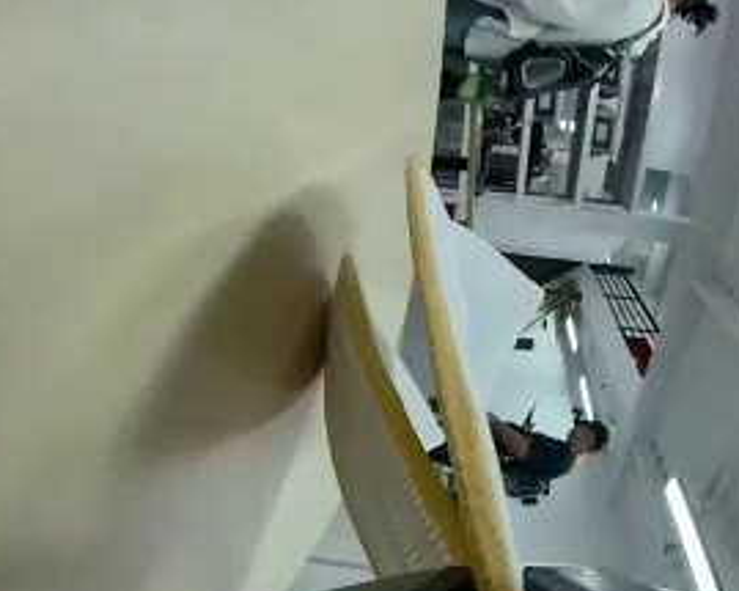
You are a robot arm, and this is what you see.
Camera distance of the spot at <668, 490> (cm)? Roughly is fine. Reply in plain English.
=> The camera is separated from the spot at <668, 490> by 243cm.
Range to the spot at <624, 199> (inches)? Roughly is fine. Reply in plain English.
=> Relative to the camera, the spot at <624, 199> sits at a depth of 111in.
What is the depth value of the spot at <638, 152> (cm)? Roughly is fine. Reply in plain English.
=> Relative to the camera, the spot at <638, 152> sits at a depth of 253cm.
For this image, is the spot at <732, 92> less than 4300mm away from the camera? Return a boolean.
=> true
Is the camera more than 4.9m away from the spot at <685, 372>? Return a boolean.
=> false
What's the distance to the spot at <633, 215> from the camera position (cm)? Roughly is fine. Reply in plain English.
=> Along the camera's viewing axis, the spot at <633, 215> is 300cm out.
